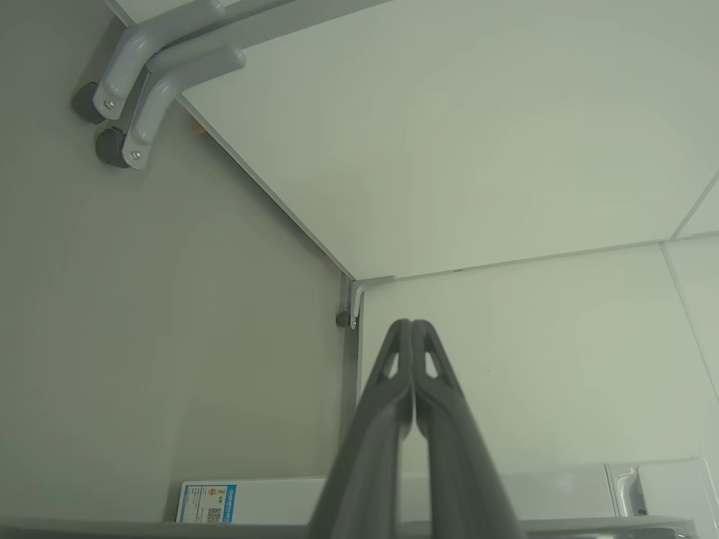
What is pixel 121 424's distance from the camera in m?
0.581

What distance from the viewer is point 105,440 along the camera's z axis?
553 mm

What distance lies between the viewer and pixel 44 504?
46.3 cm

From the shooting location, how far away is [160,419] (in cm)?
64.0

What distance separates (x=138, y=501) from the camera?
0.566 m

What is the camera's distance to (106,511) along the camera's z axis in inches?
20.51

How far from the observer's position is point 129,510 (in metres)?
0.551
